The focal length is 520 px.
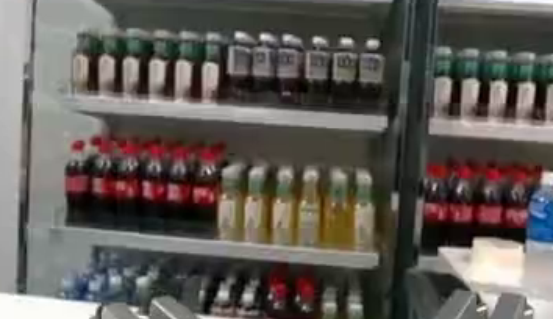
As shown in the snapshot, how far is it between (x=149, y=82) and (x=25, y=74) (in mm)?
305

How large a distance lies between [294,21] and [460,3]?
0.50m

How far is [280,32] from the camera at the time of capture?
1641 mm

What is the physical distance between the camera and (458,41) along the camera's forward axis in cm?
147.6

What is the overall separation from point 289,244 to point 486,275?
1.819ft

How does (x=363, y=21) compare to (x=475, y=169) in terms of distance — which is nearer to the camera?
(x=475, y=169)

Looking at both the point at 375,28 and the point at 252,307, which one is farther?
the point at 375,28

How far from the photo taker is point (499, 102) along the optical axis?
1338mm

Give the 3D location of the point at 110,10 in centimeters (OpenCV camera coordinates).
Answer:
(-53.4, -47.8, 169.4)

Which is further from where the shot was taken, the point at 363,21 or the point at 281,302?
the point at 363,21

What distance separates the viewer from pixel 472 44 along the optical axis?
1481mm

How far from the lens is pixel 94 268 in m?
1.60

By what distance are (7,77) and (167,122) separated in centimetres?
80.1

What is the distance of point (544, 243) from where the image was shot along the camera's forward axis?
2.696 feet

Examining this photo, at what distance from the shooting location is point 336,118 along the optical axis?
1.35 meters

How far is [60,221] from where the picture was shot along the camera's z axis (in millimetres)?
1463

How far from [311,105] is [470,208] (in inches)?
19.75

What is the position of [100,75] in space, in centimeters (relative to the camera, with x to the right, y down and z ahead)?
(-47.9, -22.7, 143.7)

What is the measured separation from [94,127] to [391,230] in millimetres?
986

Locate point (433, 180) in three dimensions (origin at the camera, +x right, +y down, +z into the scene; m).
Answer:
(0.411, 0.056, 1.340)

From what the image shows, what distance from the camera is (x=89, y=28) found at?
1496 millimetres
